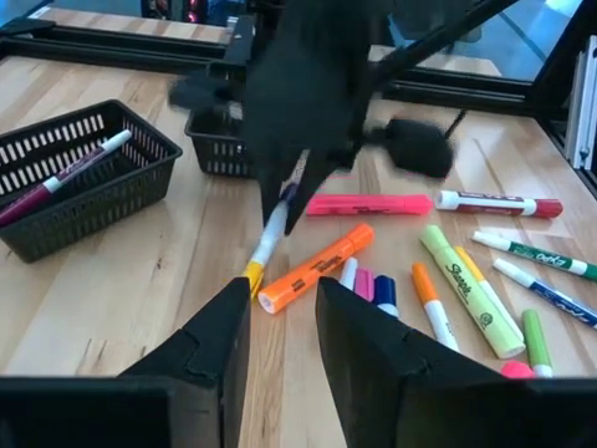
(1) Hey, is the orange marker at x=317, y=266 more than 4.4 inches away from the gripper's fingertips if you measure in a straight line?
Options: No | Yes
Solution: Yes
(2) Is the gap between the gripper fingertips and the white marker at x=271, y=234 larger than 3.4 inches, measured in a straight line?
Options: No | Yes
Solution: Yes
